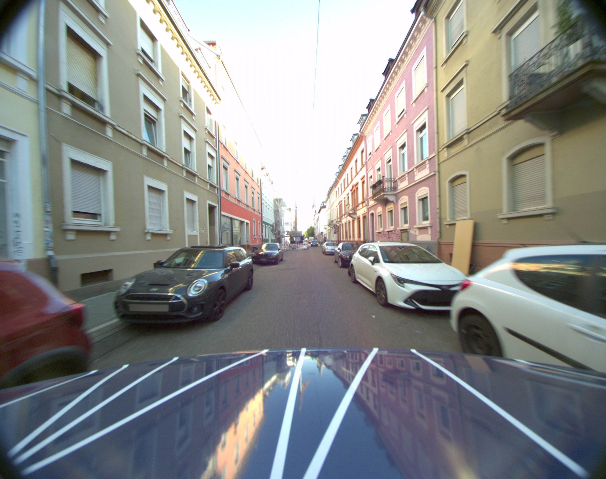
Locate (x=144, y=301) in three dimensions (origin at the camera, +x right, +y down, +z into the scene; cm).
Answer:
(-267, 100, 355)

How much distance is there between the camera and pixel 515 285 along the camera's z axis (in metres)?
2.13

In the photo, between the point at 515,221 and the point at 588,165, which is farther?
the point at 515,221

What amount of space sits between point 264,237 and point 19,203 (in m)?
25.0

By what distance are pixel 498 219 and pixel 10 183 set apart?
12.2 metres

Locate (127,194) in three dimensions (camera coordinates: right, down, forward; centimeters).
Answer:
(-590, -160, 712)

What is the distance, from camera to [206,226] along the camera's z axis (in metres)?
12.6

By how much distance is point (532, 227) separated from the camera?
5.63 meters

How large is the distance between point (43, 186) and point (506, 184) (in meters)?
11.9

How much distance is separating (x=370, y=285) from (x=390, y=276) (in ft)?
3.12

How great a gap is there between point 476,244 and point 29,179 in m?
12.5

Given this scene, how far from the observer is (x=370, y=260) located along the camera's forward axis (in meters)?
6.11

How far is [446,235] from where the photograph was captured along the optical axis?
30.0 ft

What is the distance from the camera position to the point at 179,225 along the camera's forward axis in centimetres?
991

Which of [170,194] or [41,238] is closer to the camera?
[41,238]

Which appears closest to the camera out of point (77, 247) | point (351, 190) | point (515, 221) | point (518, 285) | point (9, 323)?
point (9, 323)

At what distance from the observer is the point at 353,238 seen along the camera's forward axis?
27.6 meters

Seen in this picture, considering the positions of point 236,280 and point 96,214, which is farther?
point 96,214

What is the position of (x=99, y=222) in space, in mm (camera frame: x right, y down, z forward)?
(-6019, -577, 6268)

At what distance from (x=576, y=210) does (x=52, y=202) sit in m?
11.9

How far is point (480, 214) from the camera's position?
24.0 feet

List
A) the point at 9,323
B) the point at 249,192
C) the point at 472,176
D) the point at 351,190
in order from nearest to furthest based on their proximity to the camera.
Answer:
the point at 9,323 → the point at 472,176 → the point at 249,192 → the point at 351,190

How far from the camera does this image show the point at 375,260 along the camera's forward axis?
19.9 feet
